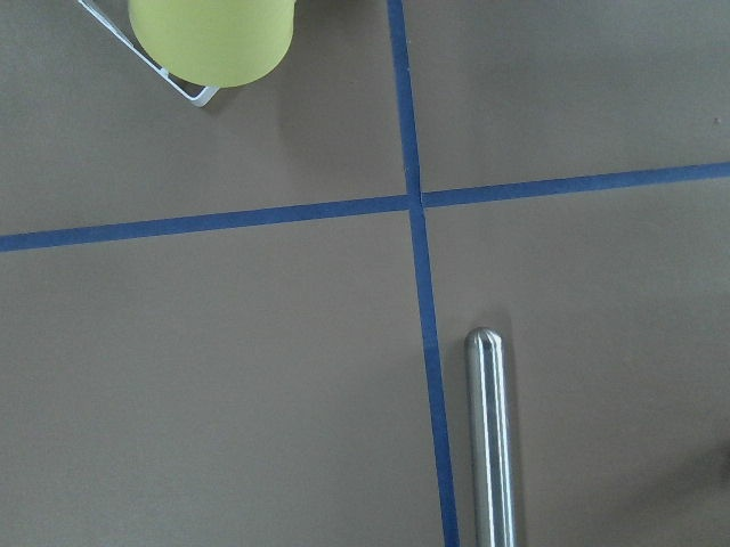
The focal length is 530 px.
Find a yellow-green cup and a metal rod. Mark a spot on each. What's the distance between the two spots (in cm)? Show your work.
Yellow-green cup: at (211, 40), depth ≈ 22.3 cm
Metal rod: at (493, 445), depth ≈ 33.0 cm
Offset across the image ≈ 25.0 cm
Depth offset = 33.0 - 22.3 = 10.7 cm
Distance = sqrt(offset across the image^2 + depth offset^2) = sqrt(25.0^2 + 10.7^2) = 27.2 cm
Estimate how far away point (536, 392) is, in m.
0.342
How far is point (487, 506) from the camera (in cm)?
33.2
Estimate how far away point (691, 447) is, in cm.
34.8
